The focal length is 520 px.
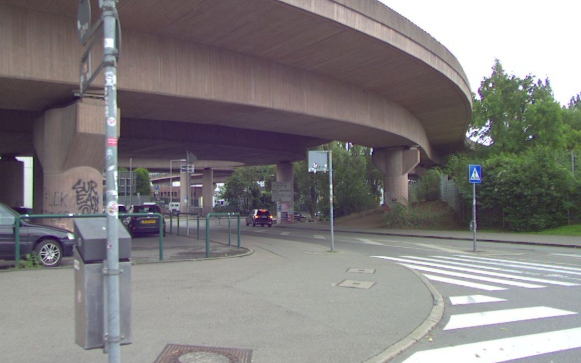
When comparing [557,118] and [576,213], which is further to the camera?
[557,118]

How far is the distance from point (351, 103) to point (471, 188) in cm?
1213

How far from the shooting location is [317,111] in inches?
986

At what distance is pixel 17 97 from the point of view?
15.8 meters

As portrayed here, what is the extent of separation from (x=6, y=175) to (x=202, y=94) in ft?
60.3

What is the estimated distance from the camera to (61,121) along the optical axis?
15815 mm

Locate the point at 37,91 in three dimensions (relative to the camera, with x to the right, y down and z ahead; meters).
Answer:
(-7.99, -2.76, 15.39)

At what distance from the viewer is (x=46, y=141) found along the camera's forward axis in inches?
631

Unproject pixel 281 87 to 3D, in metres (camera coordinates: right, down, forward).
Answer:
(-0.45, -3.91, 22.62)

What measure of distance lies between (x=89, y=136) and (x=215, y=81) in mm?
5684

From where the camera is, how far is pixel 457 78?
31488mm

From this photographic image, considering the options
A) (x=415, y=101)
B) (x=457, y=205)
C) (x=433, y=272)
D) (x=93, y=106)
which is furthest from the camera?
(x=457, y=205)

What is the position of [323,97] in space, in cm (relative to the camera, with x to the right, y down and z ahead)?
(152, -392, 2557)

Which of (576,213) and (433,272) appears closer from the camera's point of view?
(433,272)

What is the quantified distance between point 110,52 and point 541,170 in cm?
3258

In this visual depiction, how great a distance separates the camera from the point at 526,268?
12963 mm

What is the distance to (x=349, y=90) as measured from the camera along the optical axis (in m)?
28.0

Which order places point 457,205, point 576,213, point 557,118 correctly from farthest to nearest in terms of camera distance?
point 557,118, point 457,205, point 576,213

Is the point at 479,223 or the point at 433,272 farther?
the point at 479,223

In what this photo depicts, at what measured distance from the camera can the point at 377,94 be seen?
31738 millimetres

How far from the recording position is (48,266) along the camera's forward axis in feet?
31.4

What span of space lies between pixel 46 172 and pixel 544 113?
61.3 m

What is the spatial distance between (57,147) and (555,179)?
2740 cm
